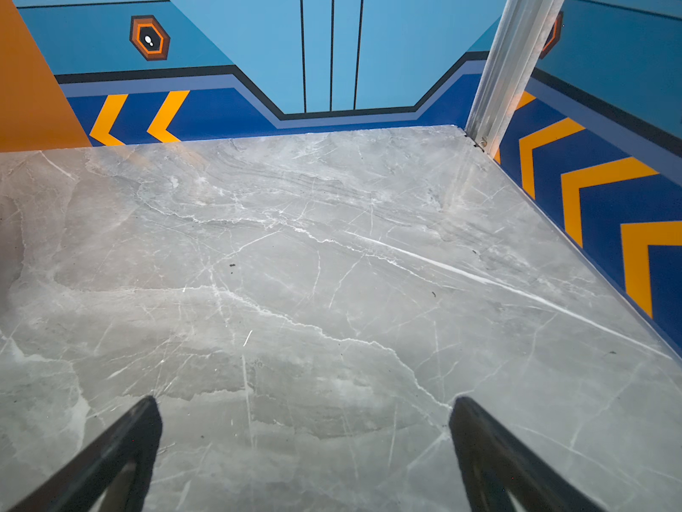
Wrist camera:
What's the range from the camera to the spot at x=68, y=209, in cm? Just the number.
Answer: 27.4
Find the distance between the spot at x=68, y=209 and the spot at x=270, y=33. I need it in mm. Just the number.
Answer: 301
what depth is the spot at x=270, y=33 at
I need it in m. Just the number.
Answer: 0.342
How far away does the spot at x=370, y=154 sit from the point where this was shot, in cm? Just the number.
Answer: 37.0
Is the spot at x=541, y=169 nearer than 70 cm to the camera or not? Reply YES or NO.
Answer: YES
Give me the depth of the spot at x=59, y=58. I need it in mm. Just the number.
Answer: 313
